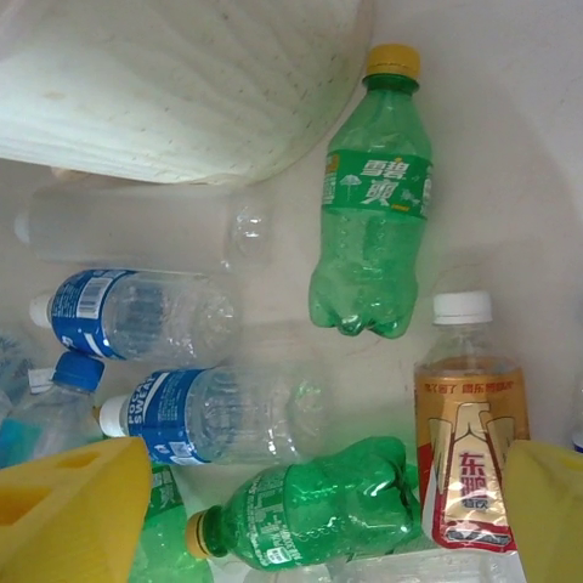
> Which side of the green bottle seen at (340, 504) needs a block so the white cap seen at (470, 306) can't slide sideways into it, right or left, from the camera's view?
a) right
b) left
a
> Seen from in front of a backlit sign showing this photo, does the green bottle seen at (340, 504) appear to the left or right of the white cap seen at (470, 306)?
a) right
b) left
b
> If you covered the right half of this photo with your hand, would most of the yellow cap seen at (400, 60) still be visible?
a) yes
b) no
b
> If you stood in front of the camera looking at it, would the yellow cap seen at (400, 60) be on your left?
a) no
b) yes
b
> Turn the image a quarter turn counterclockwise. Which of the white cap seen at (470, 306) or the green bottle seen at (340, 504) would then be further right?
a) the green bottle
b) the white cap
a
